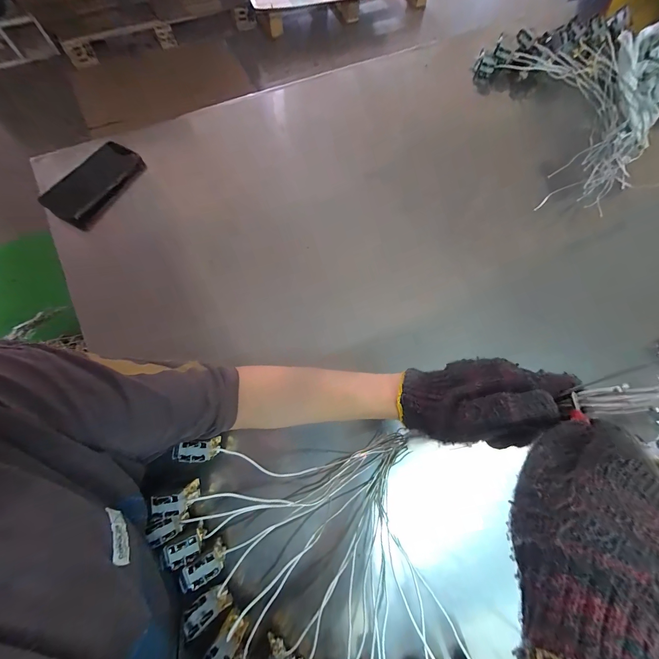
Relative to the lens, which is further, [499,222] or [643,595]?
[499,222]

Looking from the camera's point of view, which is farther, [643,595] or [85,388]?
[85,388]

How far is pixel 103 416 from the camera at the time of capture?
24.0 centimetres

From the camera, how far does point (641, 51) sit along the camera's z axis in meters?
0.644

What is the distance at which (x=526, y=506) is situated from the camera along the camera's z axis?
15.7 centimetres

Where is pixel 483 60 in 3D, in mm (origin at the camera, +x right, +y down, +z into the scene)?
(359, -626, 678)

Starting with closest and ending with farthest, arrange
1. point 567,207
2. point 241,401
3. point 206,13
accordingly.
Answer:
point 241,401 < point 567,207 < point 206,13

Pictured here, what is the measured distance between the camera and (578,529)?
5.36 inches

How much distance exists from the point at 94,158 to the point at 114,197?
8.6cm

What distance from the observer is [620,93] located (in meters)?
0.645

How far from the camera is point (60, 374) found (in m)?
0.234

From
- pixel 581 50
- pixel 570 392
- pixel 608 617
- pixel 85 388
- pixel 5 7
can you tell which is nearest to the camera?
pixel 608 617

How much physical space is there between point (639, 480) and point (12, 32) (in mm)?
2554

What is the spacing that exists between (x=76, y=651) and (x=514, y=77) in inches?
46.99

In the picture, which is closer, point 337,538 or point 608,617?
point 608,617

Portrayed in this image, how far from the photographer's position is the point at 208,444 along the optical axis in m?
0.349

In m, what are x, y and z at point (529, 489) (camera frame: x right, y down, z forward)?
(0.114, 0.091, 0.163)

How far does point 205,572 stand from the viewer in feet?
1.009

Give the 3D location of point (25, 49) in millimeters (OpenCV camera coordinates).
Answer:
(-1468, -1355, 1467)

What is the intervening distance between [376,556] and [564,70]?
1025mm

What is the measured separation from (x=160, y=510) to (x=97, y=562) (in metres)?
0.109

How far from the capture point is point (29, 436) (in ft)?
0.663

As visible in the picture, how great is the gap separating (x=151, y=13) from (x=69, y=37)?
0.431 m
